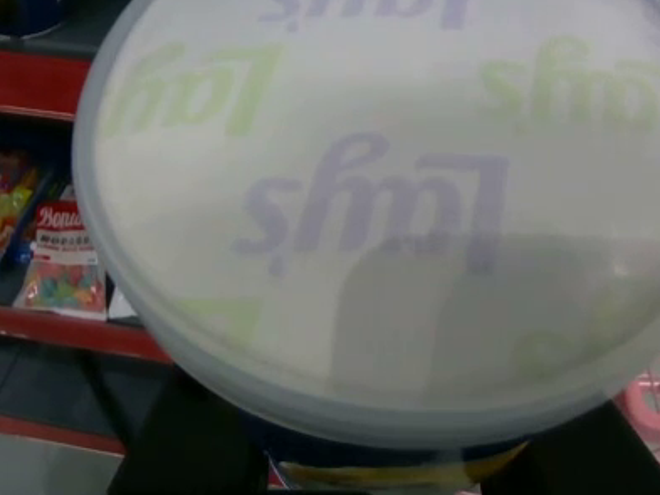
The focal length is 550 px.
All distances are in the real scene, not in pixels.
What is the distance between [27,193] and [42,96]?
1.578 feet

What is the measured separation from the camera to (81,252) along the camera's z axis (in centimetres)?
72.6

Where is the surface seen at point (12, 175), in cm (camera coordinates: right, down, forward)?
(-46.2, -10.5, 79.8)

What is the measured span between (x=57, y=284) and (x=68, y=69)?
0.434 meters

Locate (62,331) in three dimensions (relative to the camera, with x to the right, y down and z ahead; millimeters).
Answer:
(-349, 110, 716)

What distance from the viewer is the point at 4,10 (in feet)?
1.124

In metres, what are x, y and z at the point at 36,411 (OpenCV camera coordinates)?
(-0.554, 0.311, 1.029)

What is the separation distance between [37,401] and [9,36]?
0.876 meters

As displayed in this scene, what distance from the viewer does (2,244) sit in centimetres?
73.7

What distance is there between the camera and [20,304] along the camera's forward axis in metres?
0.712

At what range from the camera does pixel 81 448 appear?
1035 millimetres

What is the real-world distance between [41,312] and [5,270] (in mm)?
88

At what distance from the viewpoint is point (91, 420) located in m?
1.020

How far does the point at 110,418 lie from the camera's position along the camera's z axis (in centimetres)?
102.2

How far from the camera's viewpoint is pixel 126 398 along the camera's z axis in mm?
1041

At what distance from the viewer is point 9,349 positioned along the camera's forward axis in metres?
1.093
